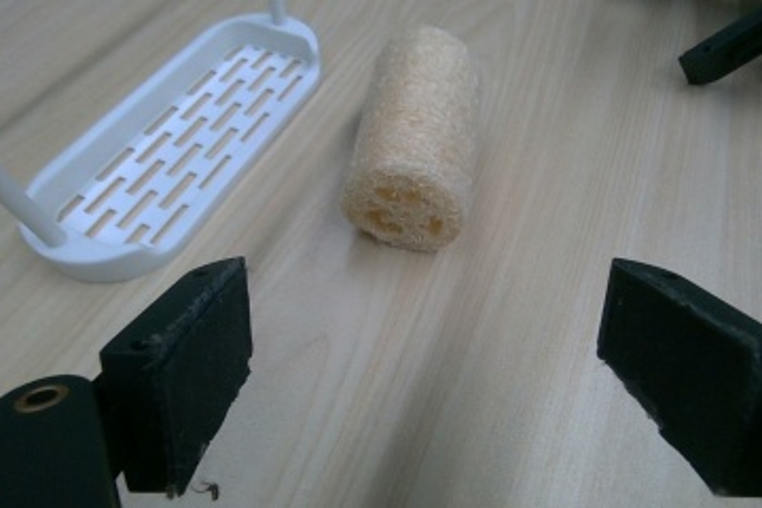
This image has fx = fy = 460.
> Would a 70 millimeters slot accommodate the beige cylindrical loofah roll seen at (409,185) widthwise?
yes
